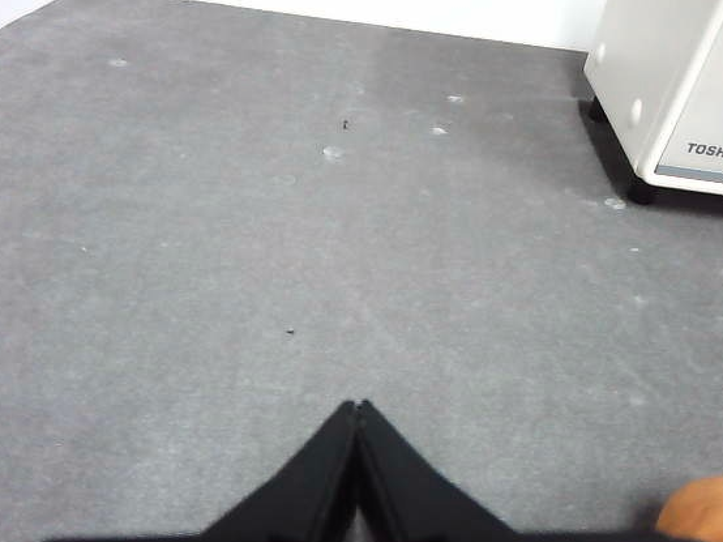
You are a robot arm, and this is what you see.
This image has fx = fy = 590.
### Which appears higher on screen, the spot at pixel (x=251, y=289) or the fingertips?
The spot at pixel (x=251, y=289).

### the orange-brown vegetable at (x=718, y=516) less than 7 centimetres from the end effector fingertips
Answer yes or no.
No.

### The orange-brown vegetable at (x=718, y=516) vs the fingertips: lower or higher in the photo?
Lower.

